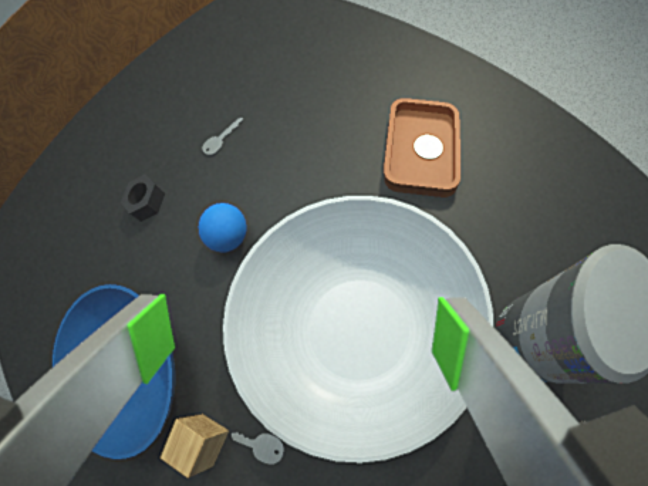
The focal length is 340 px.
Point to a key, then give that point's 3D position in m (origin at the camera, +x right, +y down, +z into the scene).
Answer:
(263, 446), at (-0.046, 0.151, 0.221)

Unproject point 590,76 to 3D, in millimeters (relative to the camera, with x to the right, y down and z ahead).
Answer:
(1291, -813, 1166)

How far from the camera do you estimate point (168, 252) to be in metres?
0.296

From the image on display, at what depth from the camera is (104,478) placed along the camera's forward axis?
22.6 cm

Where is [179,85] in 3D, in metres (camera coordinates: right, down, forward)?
(-0.187, -0.202, 0.382)

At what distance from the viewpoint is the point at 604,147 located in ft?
0.860

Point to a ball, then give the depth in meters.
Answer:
(222,228), 0.253 meters

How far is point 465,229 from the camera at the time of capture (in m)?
0.259

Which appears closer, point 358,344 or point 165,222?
point 358,344

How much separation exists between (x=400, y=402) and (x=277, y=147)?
245 mm

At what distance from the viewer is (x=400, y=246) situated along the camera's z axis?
244 mm

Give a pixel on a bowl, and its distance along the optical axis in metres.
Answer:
(348, 327), 0.244 metres

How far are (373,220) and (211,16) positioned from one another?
45.2cm

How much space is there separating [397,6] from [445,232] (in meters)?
1.811

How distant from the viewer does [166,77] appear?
396 millimetres

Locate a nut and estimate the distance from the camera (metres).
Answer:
(138, 192), 0.317 metres

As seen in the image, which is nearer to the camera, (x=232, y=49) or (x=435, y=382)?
(x=435, y=382)

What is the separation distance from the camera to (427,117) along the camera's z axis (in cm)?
29.9

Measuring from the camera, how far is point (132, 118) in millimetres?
378

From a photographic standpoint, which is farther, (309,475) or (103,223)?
(103,223)

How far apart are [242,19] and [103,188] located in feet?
1.012

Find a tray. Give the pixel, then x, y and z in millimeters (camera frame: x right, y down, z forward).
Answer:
(405, 154), at (72, -78, 288)

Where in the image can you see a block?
(193, 445)
